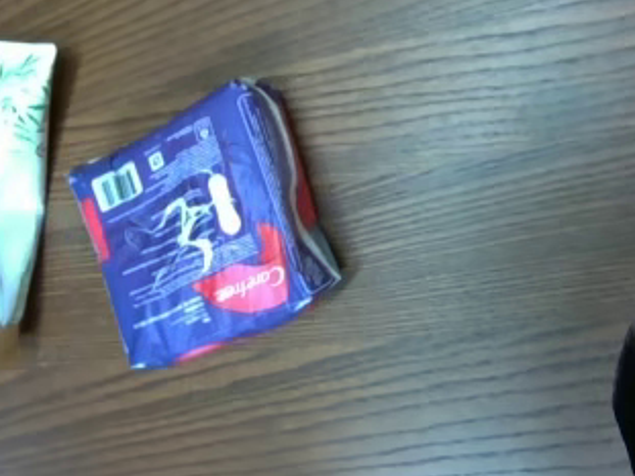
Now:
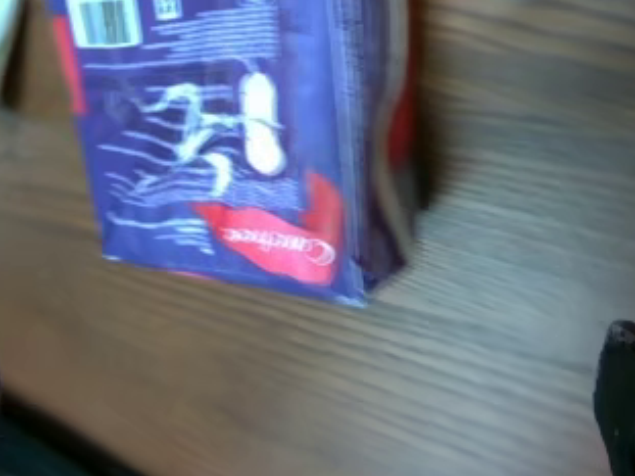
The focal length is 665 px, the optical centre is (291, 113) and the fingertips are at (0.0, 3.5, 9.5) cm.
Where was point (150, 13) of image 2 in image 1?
[146, 169]
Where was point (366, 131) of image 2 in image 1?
[282, 190]
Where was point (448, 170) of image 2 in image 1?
[343, 233]
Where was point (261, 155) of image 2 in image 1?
[228, 223]
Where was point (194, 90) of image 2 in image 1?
[182, 199]
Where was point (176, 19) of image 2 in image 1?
[163, 165]
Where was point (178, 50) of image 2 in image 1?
[167, 182]
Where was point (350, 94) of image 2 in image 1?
[268, 170]
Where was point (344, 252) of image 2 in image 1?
[289, 267]
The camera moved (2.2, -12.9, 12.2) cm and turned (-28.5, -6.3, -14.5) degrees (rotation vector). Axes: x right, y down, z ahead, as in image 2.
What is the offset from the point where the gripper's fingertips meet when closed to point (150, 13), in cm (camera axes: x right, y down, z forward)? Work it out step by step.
In image 1: (146, 169)
Lens distortion: small
Without the rotation = (146, 169) rotated by (28.5, 6.3, 14.5) degrees = (246, -207)
Parallax in y = -207 - 13 = -220 px
Pixels from centre = -207 - 113 = -320 px
Depth = (focal length * move down - pixels from centre * move ahead) / parallax = (665 * (-12.9) - (-320) * 12.2) / (-220) = (-8578.5 - (-3904)) / (-220) = -4674.5 / (-220) = 21.2 cm
Right of the camera = (x - centre x) * depth / focal length = (150 - 291) * 21.2 / 665 = -4.5 cm
Down from the camera = (y - centre y) * depth / focal length = (13 - 113) * 21.2 / 665 = -3.2 cm
From the fingertips = (right, down, depth) - fingertips = (-4.5, -3.2, 21.2) - (0.0, 3.5, 9.5) = (-4.5, -6.7, 11.7) cm
Between the fingers? no
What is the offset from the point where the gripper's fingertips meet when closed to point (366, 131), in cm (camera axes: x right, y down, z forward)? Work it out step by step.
In image 1: (282, 190)
Lens distortion: small
Without the rotation = (282, 190) rotated by (28.5, 6.3, 14.5) degrees = (382, -146)
Parallax in y = -146 - 131 = -277 px
Pixels from centre = -146 - 113 = -259 px
Depth = (focal length * move down - pixels from centre * move ahead) / parallax = (665 * (-12.9) - (-259) * 12.2) / (-277) = (-8578.5 - (-3159.8)) / (-277) = -5418.7 / (-277) = 19.6 cm
Right of the camera = (x - centre x) * depth / focal length = (366 - 291) * 19.6 / 665 = 2.2 cm
Down from the camera = (y - centre y) * depth / focal length = (131 - 113) * 19.6 / 665 = 0.5 cm
From the fingertips = (right, down, depth) - fingertips = (2.2, 0.5, 19.6) - (0.0, 3.5, 9.5) = (2.2, -3.0, 10.1) cm
Between the fingers? no
